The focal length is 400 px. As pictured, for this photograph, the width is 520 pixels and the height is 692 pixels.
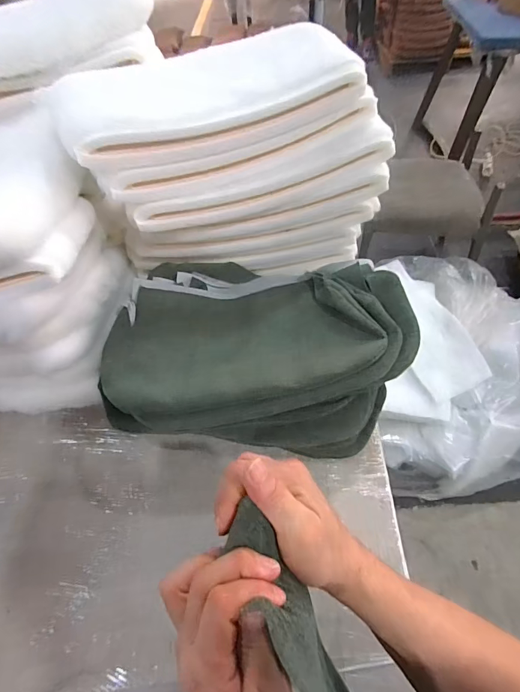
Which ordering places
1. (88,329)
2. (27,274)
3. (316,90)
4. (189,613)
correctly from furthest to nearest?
(88,329), (316,90), (27,274), (189,613)

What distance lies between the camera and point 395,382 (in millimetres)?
1292

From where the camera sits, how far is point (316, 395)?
588mm

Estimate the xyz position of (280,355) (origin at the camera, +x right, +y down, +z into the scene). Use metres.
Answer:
(0.032, 0.016, 0.626)

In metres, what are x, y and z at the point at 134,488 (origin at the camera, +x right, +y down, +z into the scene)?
(-0.211, 0.240, 0.664)

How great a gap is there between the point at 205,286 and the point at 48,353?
0.970 feet

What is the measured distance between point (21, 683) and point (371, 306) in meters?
0.719

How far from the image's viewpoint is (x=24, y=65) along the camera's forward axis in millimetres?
673

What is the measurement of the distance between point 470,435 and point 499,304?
0.527m

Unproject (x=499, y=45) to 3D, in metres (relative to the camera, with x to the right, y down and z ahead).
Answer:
(1.202, -1.509, 1.985)

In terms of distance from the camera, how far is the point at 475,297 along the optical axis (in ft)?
4.675

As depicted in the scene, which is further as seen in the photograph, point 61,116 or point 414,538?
point 414,538

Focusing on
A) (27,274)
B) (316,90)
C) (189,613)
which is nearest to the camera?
(189,613)

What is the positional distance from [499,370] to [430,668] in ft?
4.177

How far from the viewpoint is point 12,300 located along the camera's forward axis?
0.532 meters

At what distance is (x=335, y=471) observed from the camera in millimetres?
664

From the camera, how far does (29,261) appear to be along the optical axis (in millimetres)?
519

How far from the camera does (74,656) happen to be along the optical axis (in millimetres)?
537

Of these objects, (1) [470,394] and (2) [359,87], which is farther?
(1) [470,394]

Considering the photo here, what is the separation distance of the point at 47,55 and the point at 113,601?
891mm

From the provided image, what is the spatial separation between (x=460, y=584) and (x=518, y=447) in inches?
18.15

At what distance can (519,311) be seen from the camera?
4.746 feet

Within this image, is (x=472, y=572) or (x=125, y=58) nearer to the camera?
(x=125, y=58)
